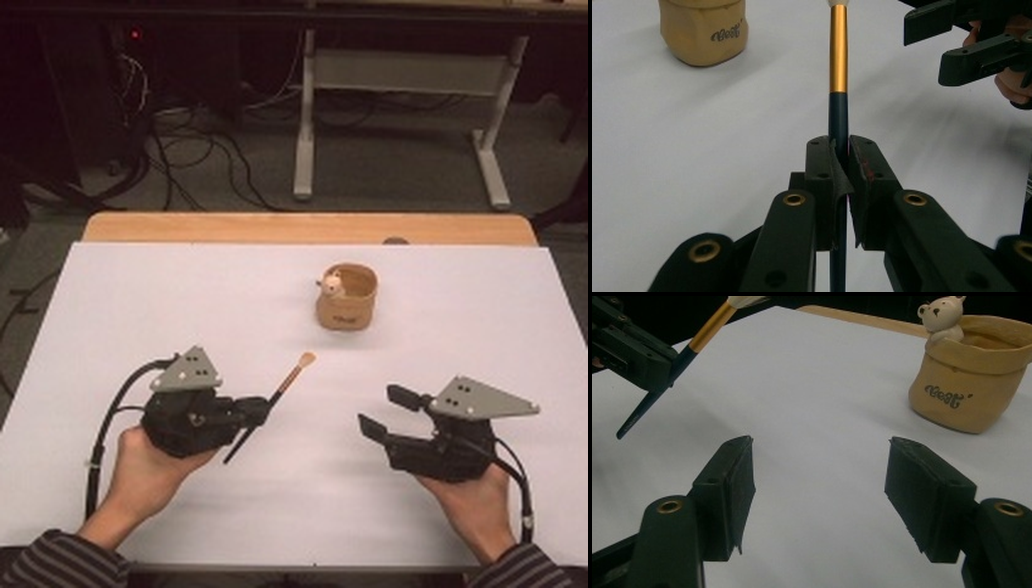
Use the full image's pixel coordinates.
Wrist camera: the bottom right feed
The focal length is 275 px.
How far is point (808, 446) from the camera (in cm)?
25.2
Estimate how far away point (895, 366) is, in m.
0.35
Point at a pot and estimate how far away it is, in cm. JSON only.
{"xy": [972, 384], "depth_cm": 21.1}
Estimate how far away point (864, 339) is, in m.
0.42
